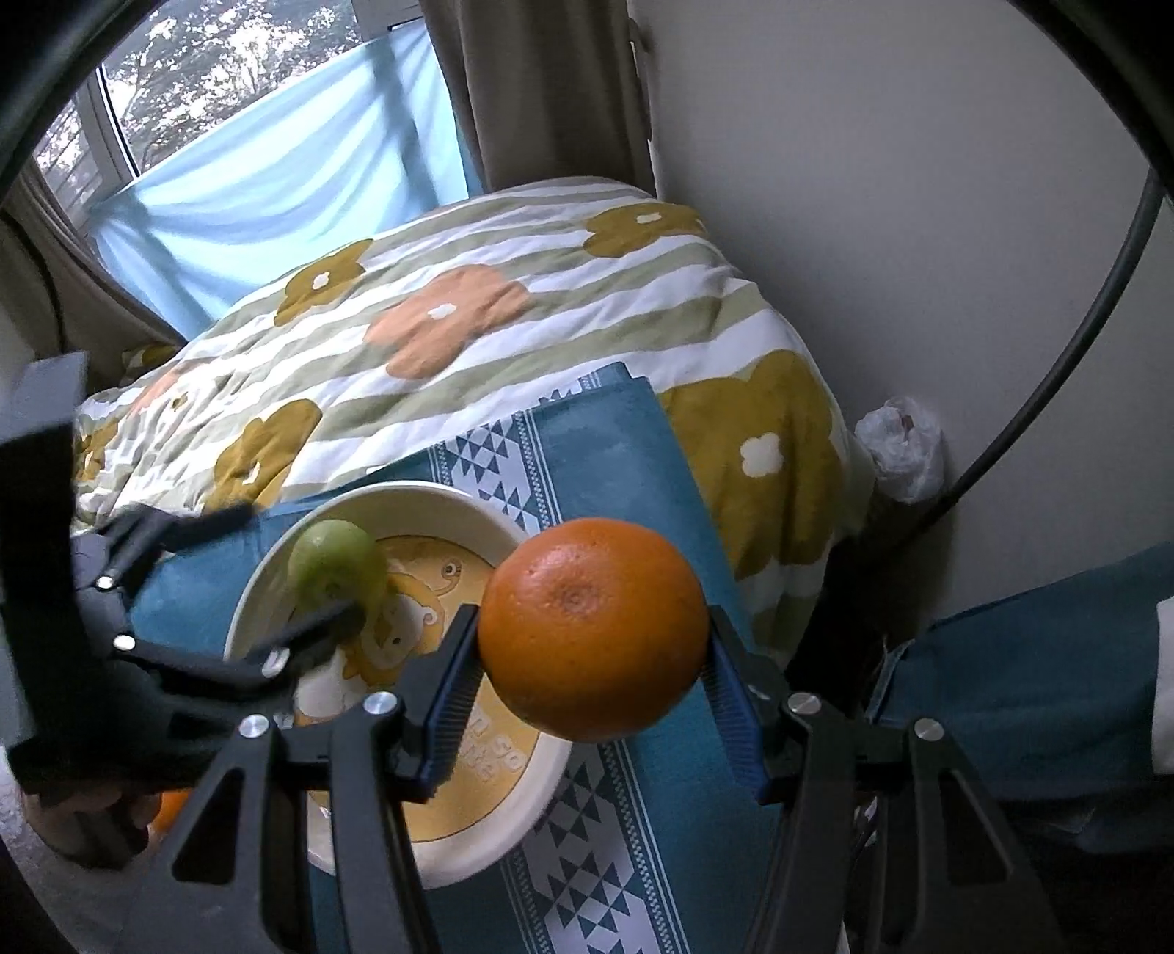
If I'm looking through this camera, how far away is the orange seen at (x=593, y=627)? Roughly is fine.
The depth is 90mm.
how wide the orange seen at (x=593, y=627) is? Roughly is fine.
Probably around 53mm.
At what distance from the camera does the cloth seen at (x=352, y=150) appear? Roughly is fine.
Approximately 881mm.
